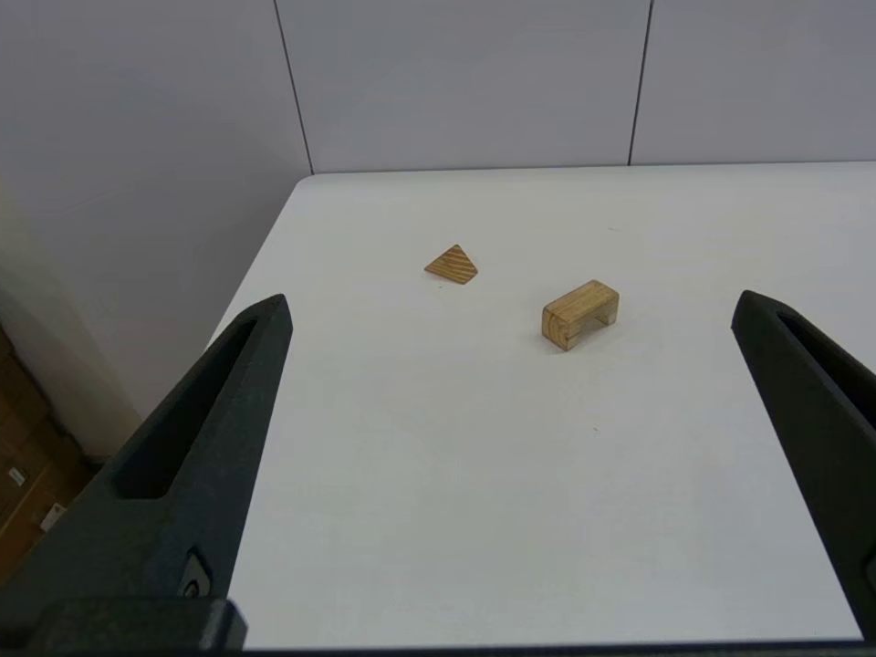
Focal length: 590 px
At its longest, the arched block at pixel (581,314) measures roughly 7.0 centimeters.
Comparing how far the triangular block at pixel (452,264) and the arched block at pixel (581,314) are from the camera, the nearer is the arched block.
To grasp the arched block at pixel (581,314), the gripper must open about 3.8 centimeters.
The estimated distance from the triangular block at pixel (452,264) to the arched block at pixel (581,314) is 15.8 centimeters.
